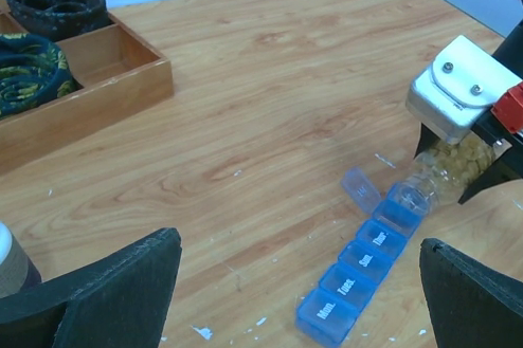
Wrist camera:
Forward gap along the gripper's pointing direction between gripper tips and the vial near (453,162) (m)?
approx. 0.16 m

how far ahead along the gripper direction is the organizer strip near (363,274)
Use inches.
approx. 3 in

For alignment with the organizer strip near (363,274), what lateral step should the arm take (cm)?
right 5 cm

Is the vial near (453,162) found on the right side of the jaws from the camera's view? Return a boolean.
true

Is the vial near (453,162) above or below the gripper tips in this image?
above

